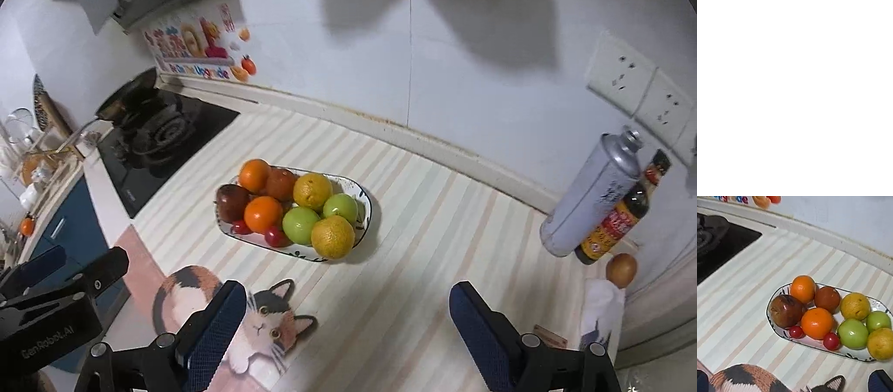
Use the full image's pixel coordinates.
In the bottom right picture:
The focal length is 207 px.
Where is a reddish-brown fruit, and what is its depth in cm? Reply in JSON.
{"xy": [827, 299], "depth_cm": 40.7}
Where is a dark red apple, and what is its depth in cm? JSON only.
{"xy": [786, 311], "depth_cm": 38.5}
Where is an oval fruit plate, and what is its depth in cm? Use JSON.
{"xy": [879, 305], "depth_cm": 43.1}
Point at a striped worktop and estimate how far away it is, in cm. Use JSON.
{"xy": [736, 316], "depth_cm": 46.1}
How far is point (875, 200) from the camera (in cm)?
40.8
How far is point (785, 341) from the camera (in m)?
0.420
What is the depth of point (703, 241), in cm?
60.6
